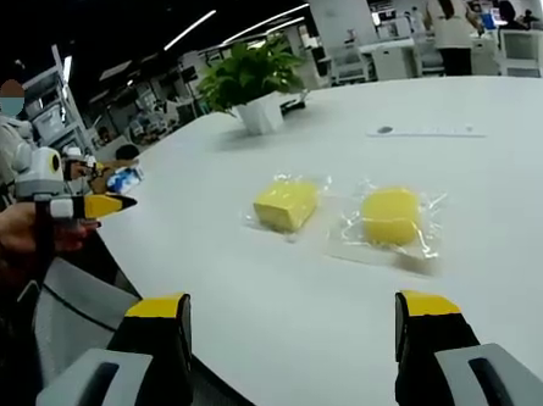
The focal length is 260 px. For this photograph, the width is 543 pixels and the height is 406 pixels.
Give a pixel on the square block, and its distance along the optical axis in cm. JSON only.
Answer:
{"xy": [286, 205], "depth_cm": 39.2}

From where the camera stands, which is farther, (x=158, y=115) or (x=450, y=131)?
(x=158, y=115)

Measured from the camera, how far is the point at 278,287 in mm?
317

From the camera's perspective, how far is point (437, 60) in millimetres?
2227

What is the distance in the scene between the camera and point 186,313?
10.0 cm

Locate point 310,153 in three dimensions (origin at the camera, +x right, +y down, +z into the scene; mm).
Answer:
(95, -122, 618)

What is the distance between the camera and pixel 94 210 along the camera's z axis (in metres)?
0.251

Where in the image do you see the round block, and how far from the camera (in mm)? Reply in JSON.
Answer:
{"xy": [391, 217], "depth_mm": 287}

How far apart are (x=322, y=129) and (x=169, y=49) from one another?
21.566 ft

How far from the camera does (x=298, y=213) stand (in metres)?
0.391

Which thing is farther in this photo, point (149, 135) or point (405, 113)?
point (149, 135)

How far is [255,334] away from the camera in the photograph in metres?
0.268

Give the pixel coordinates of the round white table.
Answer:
(535, 200)

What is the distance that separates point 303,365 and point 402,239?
187mm

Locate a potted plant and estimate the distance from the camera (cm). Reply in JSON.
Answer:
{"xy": [251, 88], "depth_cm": 78.5}

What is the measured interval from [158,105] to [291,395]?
6.665 m

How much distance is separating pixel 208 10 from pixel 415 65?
14.918 ft

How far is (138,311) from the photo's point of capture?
0.089 metres

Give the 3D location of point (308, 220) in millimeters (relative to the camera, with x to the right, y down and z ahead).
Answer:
(58, 28, 410)

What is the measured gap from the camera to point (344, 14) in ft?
14.076
